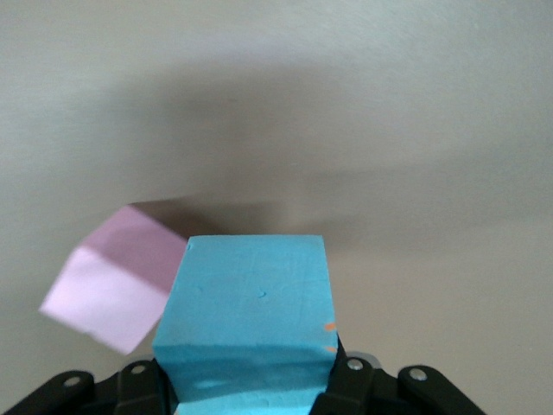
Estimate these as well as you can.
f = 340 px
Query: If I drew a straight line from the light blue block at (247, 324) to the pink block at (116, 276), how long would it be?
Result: About 0.113 meters.
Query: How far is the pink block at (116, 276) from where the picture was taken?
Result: About 0.193 meters.
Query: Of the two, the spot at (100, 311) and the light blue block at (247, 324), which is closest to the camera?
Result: The light blue block at (247, 324).
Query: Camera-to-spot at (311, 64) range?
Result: About 0.191 meters.
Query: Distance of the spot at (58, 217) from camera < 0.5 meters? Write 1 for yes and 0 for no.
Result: 1
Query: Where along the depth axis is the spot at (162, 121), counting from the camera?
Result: About 0.209 meters.
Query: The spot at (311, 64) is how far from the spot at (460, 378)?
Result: About 0.289 meters.
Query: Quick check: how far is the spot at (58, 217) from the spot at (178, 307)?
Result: About 0.175 meters.
